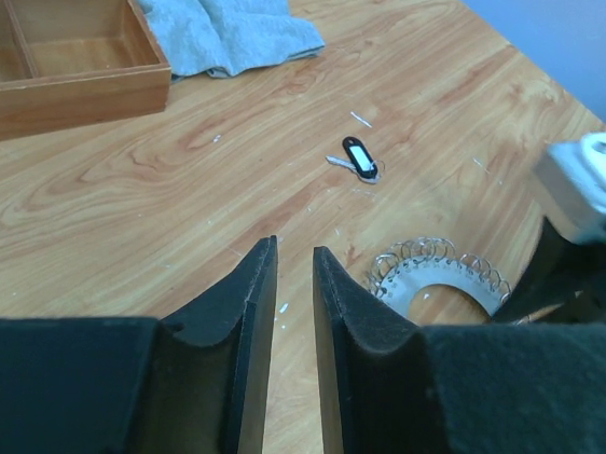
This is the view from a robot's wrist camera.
Direction to move the gripper sideways, away from the wooden compartment tray at pixel (x=64, y=52): right.
If the wooden compartment tray at pixel (x=64, y=52) were picked up and set down at the grey cloth at pixel (x=217, y=11), it would have traveled across the image to the right.
